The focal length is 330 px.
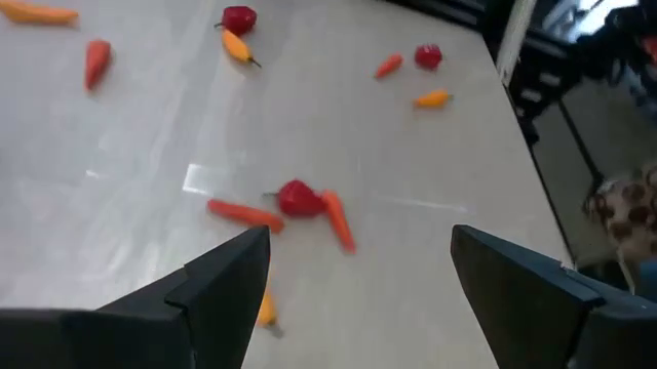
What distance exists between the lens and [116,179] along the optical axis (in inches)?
9.39

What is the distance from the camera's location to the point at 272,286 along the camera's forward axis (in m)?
0.24

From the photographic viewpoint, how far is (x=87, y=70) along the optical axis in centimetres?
26.8

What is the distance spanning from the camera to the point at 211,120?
29.1 cm

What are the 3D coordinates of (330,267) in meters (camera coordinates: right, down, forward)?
(-0.001, 0.061, 0.258)

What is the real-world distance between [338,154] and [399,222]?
87mm

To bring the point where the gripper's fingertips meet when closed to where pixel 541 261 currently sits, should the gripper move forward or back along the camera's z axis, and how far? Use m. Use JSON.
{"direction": "back", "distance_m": 0.033}

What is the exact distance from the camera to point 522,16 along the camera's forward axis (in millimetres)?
508

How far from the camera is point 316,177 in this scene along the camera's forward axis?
0.974 feet

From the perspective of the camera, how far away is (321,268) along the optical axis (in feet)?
0.84

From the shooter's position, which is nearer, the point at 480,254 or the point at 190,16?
the point at 480,254

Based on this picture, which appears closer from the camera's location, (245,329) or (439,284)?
(245,329)

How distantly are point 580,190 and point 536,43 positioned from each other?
180.9 cm

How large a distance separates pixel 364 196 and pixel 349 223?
34 mm

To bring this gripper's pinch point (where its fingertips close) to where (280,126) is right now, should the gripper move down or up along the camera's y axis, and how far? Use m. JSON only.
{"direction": "up", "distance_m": 0.077}

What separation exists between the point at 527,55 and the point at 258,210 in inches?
23.67

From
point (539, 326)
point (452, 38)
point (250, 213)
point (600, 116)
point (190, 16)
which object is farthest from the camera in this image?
point (600, 116)

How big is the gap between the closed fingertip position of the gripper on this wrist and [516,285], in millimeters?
47

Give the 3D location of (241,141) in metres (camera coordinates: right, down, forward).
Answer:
(-0.078, -0.040, 0.290)

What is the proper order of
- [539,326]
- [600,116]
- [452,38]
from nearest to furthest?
[539,326] → [452,38] → [600,116]

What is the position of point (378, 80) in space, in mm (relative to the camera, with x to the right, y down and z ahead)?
(56, -130, 399)

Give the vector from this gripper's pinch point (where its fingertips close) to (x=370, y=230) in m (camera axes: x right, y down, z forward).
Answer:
(0.023, 0.017, 0.178)

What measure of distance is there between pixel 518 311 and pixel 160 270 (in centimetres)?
21.3

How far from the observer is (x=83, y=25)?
299mm

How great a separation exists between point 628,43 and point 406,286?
0.63 metres

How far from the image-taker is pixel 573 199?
74.99 inches

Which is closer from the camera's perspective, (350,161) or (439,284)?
(439,284)
